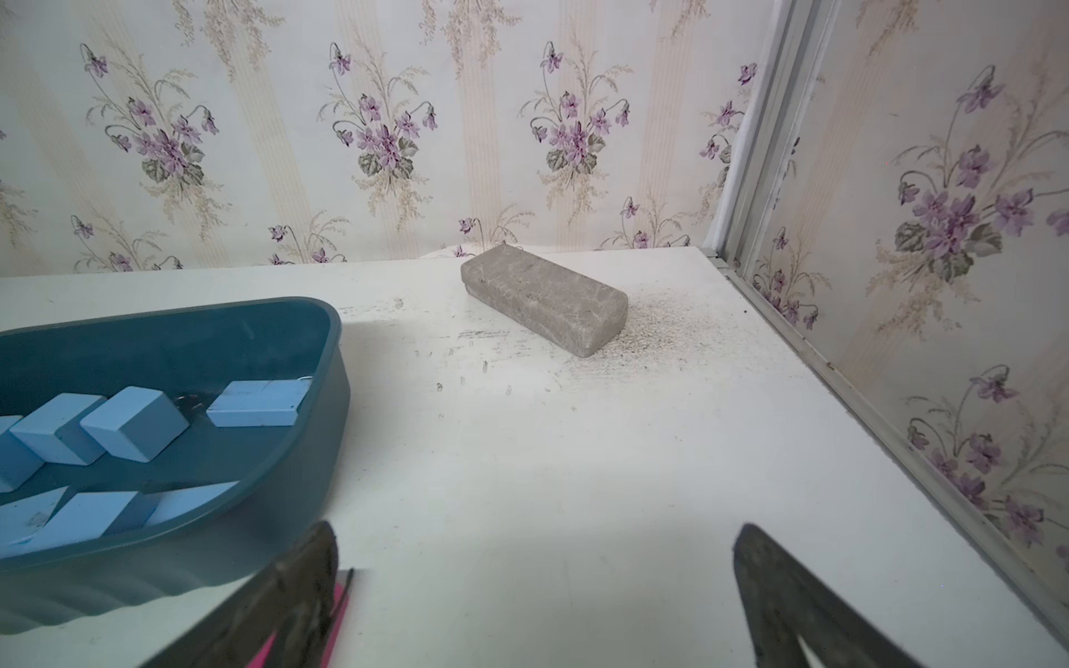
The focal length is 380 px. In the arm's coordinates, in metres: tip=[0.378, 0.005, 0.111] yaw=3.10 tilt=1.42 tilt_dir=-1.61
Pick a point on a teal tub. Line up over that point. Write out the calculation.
Teal tub: at (173, 566)
Spot straight below the gripper: below the image
Offset right in the image ≈ -0.167 m
Offset up in the image ≈ 0.031 m
Image right, in the arm's axes = (cos(yaw), sin(yaw)) = (cos(3.10), sin(3.10)) = (-0.999, 0.042)
Image up, in the arm's axes = (-sin(yaw), cos(yaw)) = (-0.042, -0.999)
Move = offset right × image right + offset up × image up = -0.167 × (-0.999, 0.042) + 0.031 × (-0.042, -0.999) = (0.166, -0.038) m
Goal = tip + move = (0.378, 0.005) + (0.166, -0.038) = (0.544, -0.033) m
Length of the move = √(0.166² + (-0.038)²) = 0.170 m
Lined up before moving (within 0.02 m)? 0.170 ≥ 0.02, so no
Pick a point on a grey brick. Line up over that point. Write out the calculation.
Grey brick: at (543, 301)
Spot straight below the gripper: below the image
Offset right in the image ≈ 0.002 m
Offset up in the image ≈ 0.232 m
Image right, in the arm's axes = (cos(yaw), sin(yaw)) = (cos(3.10), sin(3.10)) = (-0.999, 0.042)
Image up, in the arm's axes = (-sin(yaw), cos(yaw)) = (-0.042, -0.999)
Move = offset right × image right + offset up × image up = 0.002 × (-0.999, 0.042) + 0.232 × (-0.042, -0.999) = (-0.012, -0.232) m
Goal = tip + move = (0.378, 0.005) + (-0.012, -0.232) = (0.366, -0.227) m
Length of the move = √((-0.012)² + (-0.232)²) = 0.232 m
Lined up before moving (within 0.02 m)? 0.232 ≥ 0.02, so no
